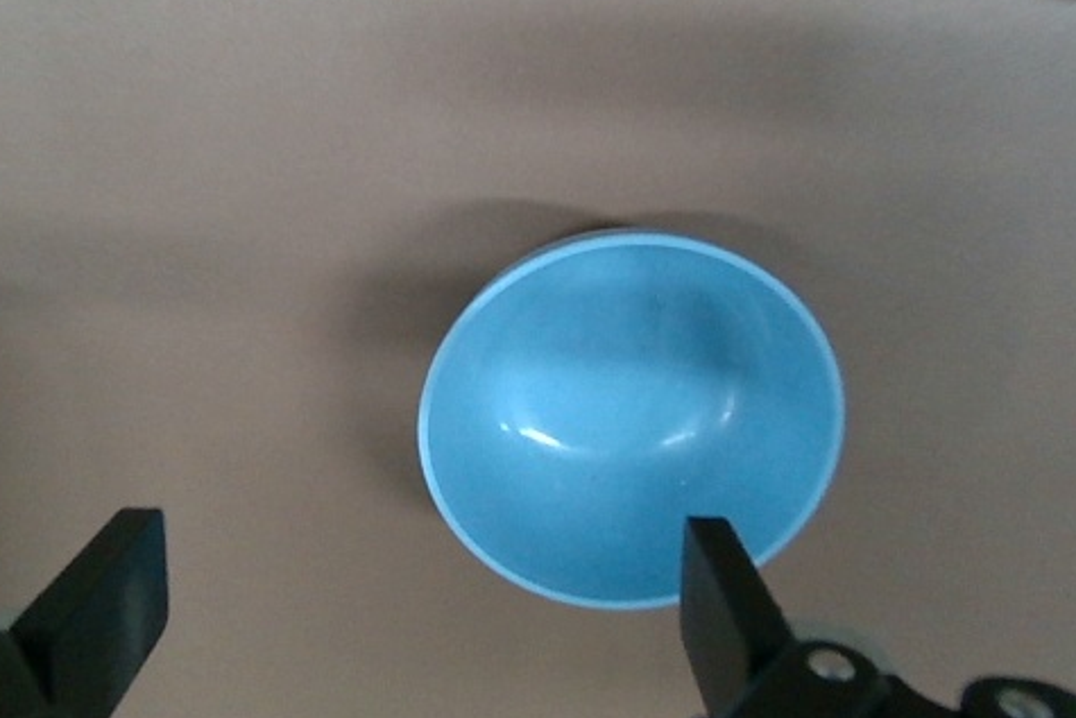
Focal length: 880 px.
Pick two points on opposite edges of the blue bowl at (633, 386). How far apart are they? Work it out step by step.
Real size ~ 13.4 cm
Opposite edges: (420, 420), (841, 420)
Size in pixels = 841 - 420 = 421 px
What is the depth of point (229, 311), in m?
0.33
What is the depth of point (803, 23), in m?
0.29
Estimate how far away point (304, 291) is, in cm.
32.4
